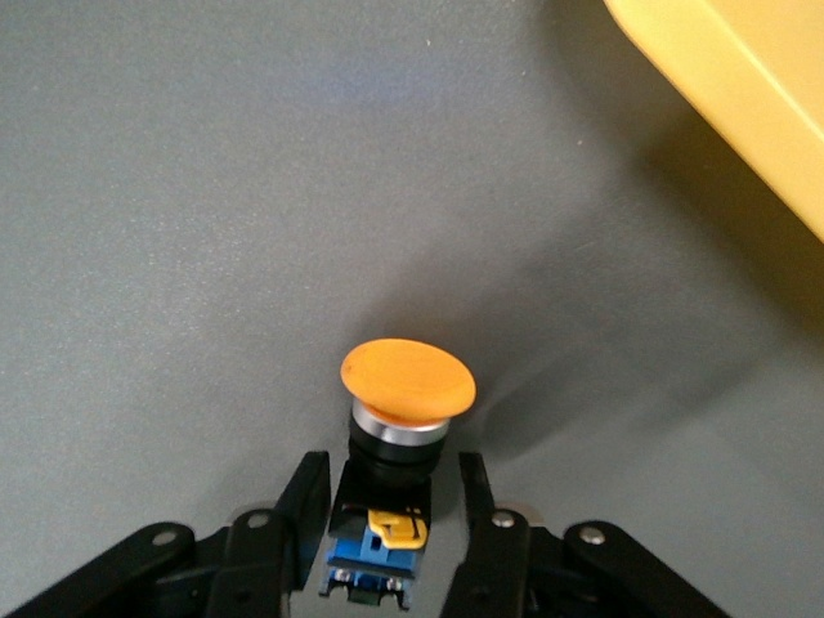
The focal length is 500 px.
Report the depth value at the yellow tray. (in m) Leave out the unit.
0.102
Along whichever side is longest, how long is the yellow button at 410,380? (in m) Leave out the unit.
0.038
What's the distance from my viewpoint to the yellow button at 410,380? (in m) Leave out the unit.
0.137
